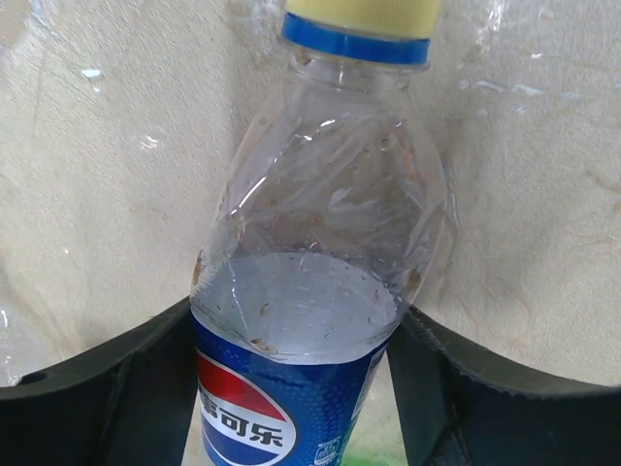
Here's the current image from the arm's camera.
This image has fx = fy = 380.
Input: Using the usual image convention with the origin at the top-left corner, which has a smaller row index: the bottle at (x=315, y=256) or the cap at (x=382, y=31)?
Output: the cap
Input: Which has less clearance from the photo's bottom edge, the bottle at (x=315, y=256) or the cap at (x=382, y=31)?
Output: the bottle
